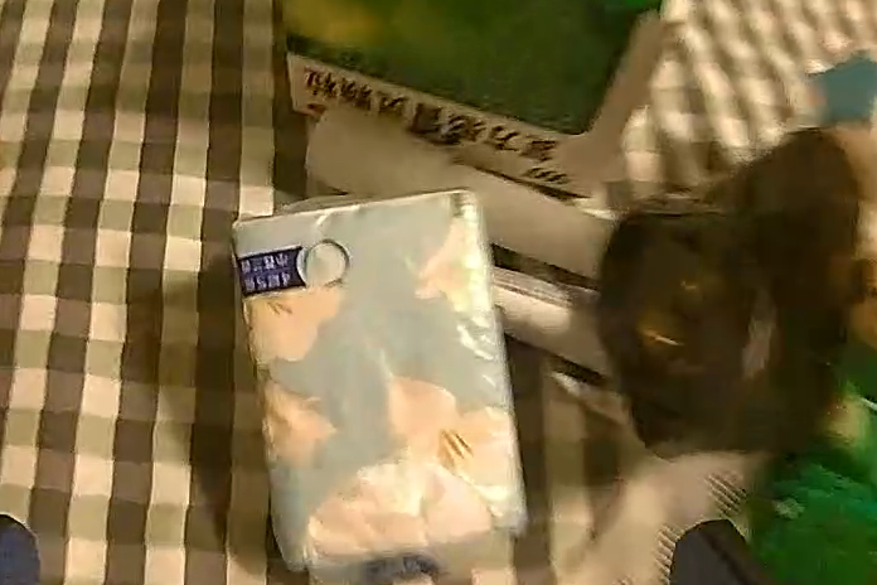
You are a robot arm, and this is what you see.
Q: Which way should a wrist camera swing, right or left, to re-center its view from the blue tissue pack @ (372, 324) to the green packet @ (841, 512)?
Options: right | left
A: right
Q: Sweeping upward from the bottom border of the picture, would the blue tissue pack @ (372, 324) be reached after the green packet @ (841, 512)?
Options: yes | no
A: yes
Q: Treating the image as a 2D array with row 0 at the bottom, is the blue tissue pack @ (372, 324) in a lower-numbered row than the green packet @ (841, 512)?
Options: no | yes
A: no
